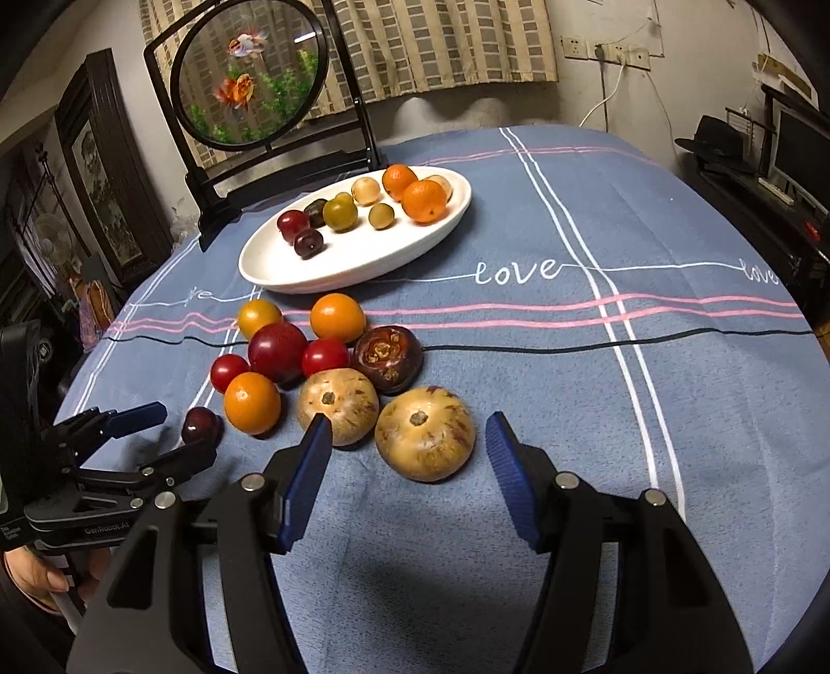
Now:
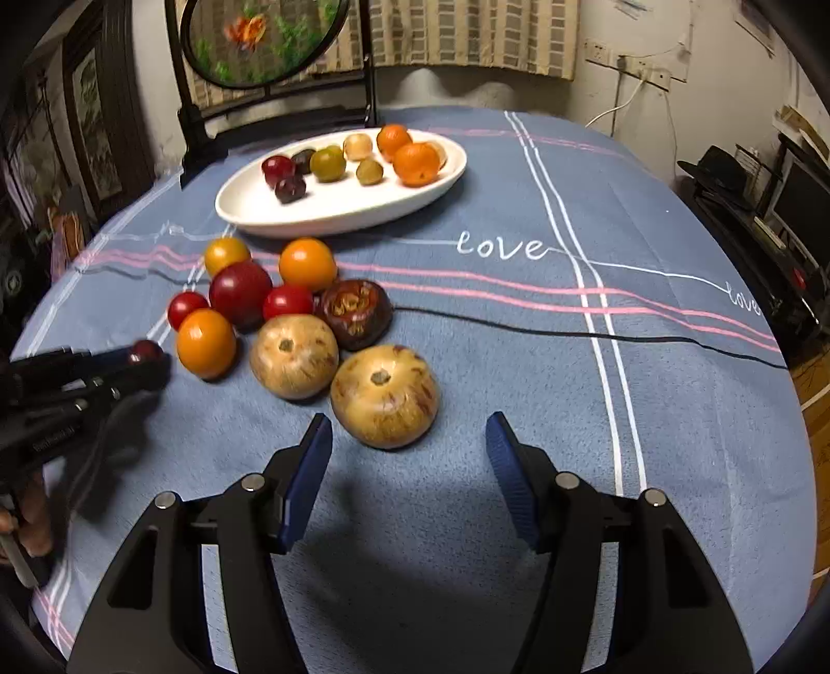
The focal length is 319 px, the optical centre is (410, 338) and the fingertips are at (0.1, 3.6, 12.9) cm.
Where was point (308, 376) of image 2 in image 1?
[353, 424]
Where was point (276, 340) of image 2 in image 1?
[318, 394]
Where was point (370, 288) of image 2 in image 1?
[399, 333]
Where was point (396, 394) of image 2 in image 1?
[434, 432]
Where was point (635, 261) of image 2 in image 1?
[647, 259]
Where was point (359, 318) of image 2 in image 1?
[392, 363]
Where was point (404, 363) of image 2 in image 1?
[438, 402]
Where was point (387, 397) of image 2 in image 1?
[426, 435]
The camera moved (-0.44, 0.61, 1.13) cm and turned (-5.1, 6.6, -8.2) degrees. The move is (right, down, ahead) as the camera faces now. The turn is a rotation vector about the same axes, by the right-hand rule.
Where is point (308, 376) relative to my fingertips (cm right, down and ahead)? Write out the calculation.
In image 1: (353, 424)
Lens distortion: small
Without the rotation = (353, 424) rotated by (5.1, -6.6, 8.2) degrees = (306, 385)
Parallax in y = 385 − 376 = 9 px, too small to triangulate
Depth by eye ≈ 13.8 cm
Right of the camera ≈ -4.6 cm
Down from the camera ≈ 1.7 cm
Offset = (right, down, depth) − fingertips = (-4.6, 1.7, 13.8) − (0.1, 3.6, 12.9) = (-4.7, -1.9, 0.9) cm
Would closing now pinch that exact spot? maybe
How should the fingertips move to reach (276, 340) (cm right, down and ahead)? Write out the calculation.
In image 1: (318, 394)
Lens distortion: too large to triangulate
Depth by eye ≈ 14.5 cm
Right of the camera ≈ -6.5 cm
Down from the camera ≈ 0.1 cm
Offset = (right, down, depth) − fingertips = (-6.5, 0.1, 14.5) − (0.1, 3.6, 12.9) = (-6.6, -3.5, 1.6) cm
Would closing now pinch that exact spot? no
